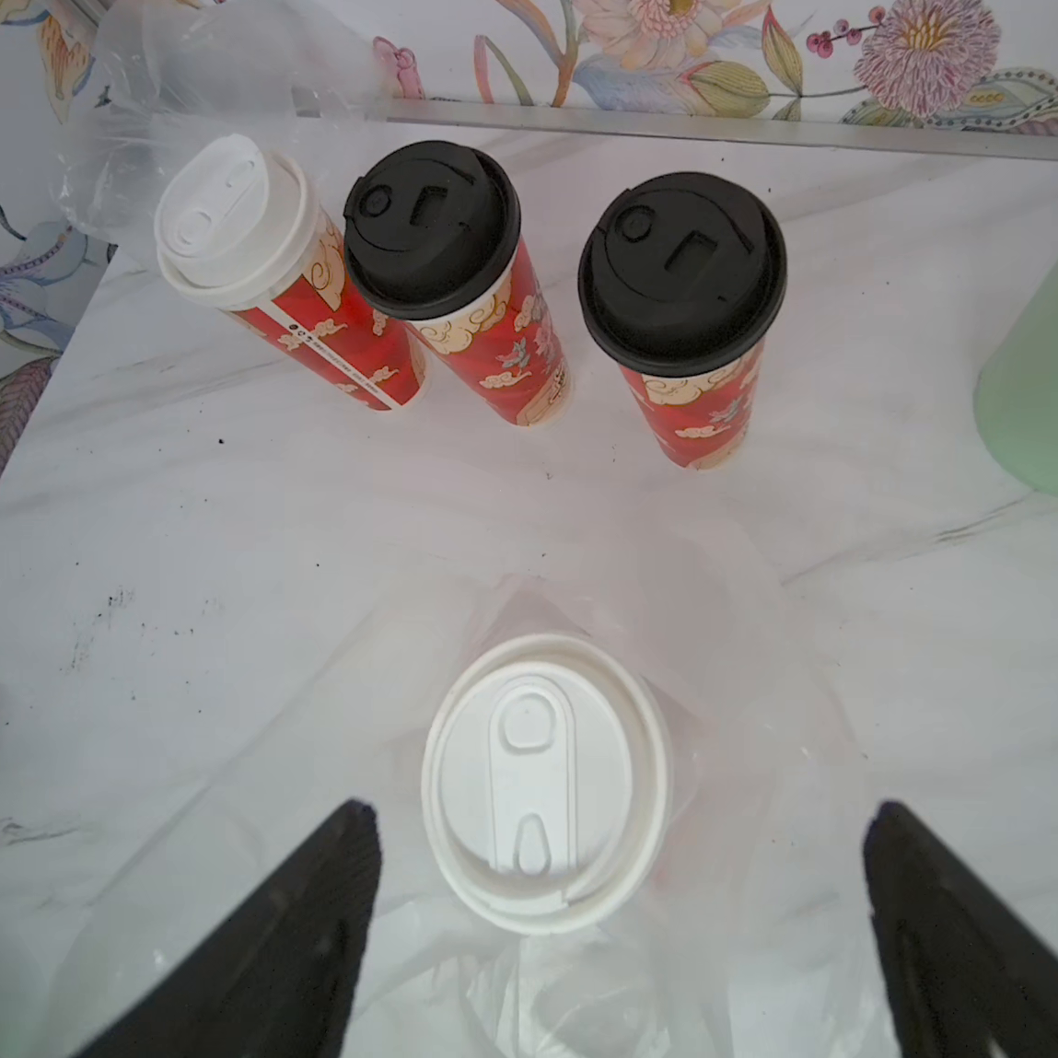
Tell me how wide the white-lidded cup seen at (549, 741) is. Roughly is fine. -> 8 centimetres
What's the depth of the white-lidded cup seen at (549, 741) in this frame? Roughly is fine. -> 21 centimetres
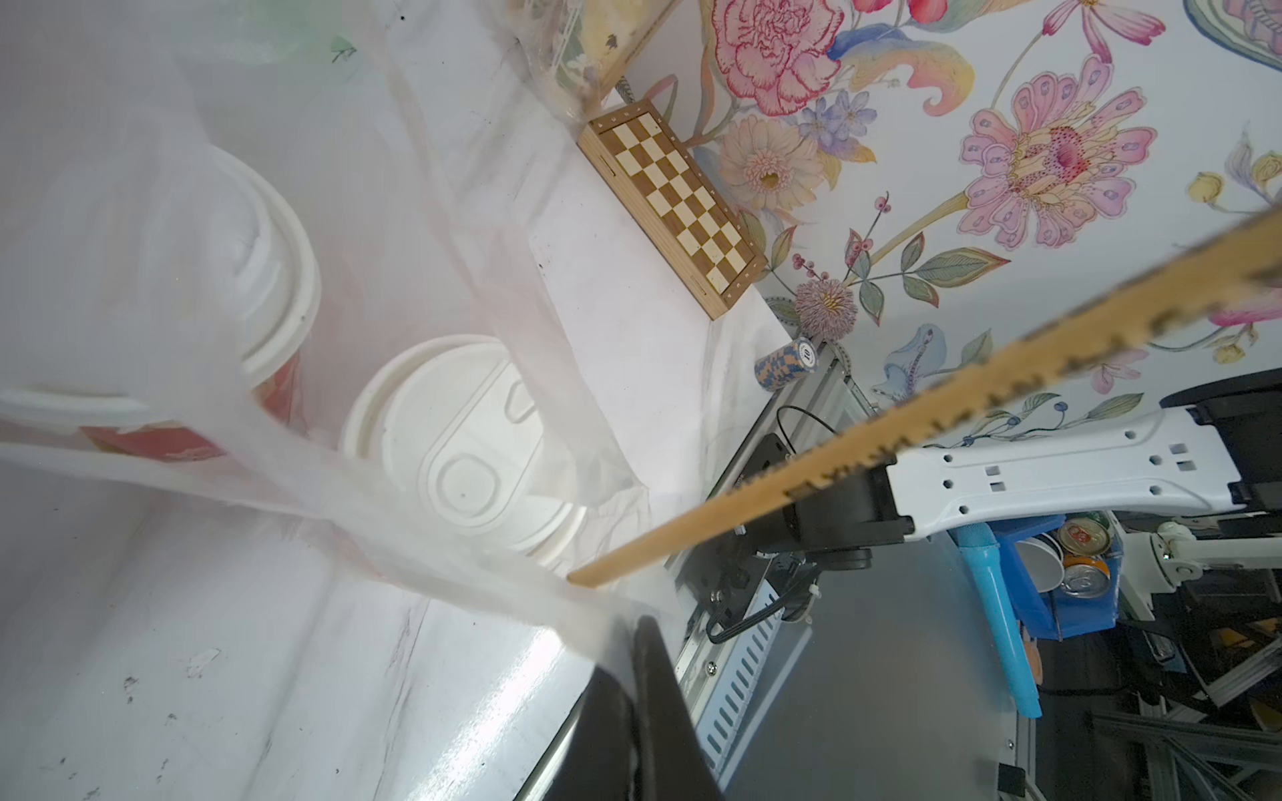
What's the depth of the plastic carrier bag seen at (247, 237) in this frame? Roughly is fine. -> 14 centimetres
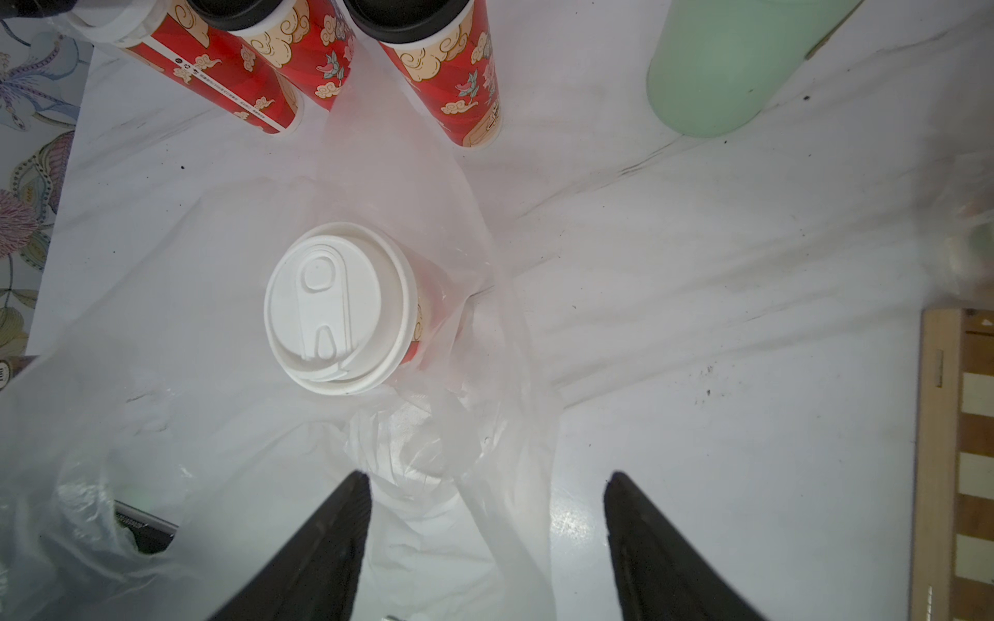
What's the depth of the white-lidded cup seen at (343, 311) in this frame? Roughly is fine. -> 18 centimetres
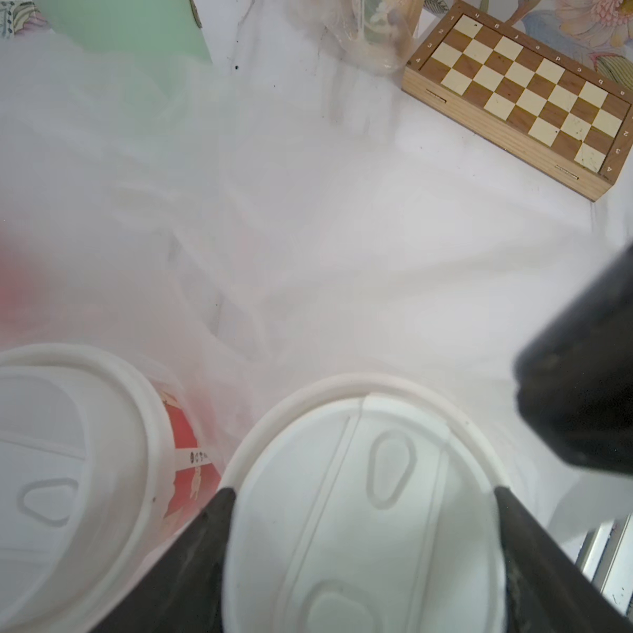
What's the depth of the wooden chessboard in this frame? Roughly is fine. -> 37 centimetres
